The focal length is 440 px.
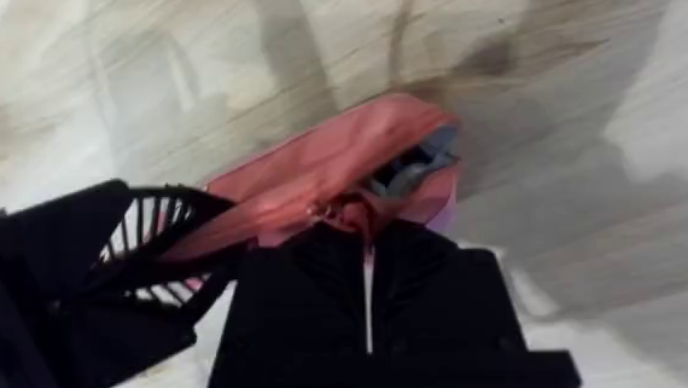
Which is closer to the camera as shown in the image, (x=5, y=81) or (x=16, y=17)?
(x=16, y=17)

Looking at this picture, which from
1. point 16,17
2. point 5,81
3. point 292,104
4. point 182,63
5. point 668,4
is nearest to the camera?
point 668,4

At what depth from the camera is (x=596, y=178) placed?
22.4 centimetres

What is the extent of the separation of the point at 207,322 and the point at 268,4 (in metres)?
0.253

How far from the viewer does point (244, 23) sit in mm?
275

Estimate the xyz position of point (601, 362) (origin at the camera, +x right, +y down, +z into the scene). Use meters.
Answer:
(0.152, 0.099, 0.253)

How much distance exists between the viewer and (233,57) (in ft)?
0.934

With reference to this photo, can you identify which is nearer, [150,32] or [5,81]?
[150,32]

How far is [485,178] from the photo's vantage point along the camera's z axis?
246 mm

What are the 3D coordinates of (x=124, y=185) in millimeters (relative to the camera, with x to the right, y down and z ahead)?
(-98, -4, 203)

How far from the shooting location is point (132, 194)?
0.204 metres

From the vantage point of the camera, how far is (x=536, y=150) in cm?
23.1

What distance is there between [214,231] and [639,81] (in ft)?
0.719

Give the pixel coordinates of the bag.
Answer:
(324, 161)

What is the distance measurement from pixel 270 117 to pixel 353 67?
66 mm

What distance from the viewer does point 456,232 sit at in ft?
0.863

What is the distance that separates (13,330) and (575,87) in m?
0.266

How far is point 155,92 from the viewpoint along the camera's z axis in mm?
318
